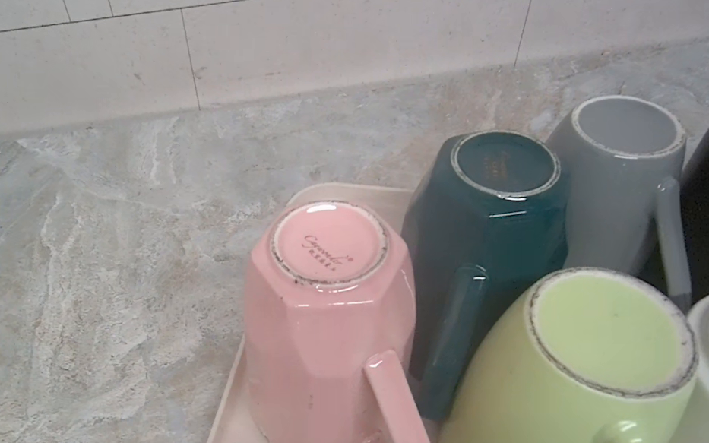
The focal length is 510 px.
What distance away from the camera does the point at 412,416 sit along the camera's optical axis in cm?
20.1

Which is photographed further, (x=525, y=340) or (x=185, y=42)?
(x=185, y=42)

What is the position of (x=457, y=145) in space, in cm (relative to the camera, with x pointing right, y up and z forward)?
(4.5, 2.9, 25.3)

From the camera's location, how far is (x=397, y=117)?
498 mm

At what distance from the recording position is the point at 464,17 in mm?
566

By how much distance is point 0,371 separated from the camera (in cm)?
28.2

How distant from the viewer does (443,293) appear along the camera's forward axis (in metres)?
0.245

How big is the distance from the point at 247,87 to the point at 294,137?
10.7 centimetres

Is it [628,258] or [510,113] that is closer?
[628,258]

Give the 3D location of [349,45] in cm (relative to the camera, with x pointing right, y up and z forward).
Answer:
(-1.0, 15.4, 55.0)

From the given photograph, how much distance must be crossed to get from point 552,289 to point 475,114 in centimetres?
32.0

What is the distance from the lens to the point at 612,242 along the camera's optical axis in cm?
29.8

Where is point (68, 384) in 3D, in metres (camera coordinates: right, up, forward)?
(-0.173, -0.091, 0.278)

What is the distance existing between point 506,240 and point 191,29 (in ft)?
1.265

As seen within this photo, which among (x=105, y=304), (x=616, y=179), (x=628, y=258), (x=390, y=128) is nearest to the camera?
(x=616, y=179)

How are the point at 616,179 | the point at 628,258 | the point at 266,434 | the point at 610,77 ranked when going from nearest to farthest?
the point at 266,434 → the point at 616,179 → the point at 628,258 → the point at 610,77

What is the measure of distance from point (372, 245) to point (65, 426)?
0.203 meters

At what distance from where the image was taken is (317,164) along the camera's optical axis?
445mm

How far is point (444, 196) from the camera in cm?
23.8

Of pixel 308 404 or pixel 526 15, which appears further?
pixel 526 15

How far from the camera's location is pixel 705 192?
0.949ft

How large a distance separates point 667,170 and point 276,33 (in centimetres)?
36.4

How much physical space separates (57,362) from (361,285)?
0.721 feet
